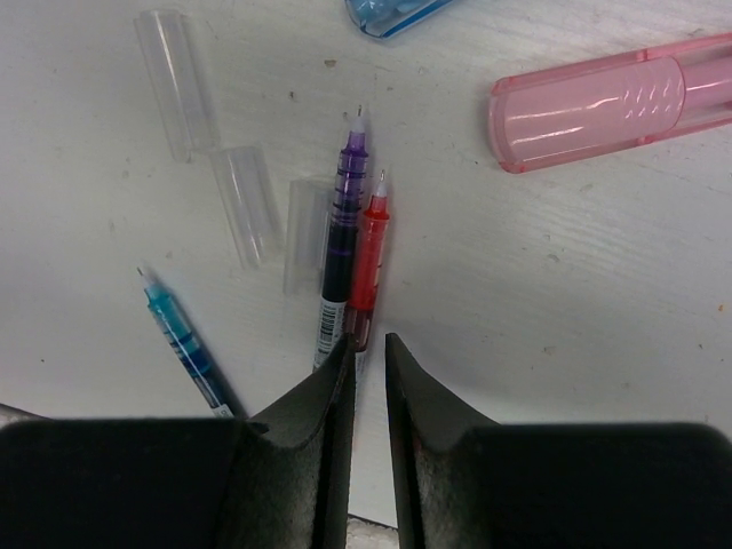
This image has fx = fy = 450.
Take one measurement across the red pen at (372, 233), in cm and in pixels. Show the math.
Real size ≈ 6.1 cm
Edges: (356, 339), (383, 172)
Apparent size = √((383 − 356)² + (339 − 172)²) = 169 px
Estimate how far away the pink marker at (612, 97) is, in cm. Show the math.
Real size ≈ 2.4 cm
Edges: (604, 58), (623, 149)
Apparent size = √((623 − 604)² + (149 − 58)²) = 93 px
Depth = focal length × real size ÷ apparent size = 450 × 2.4 ÷ 93 = 11.6 cm
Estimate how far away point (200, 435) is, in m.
0.034
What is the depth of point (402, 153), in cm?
14.3
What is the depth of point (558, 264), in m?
0.150
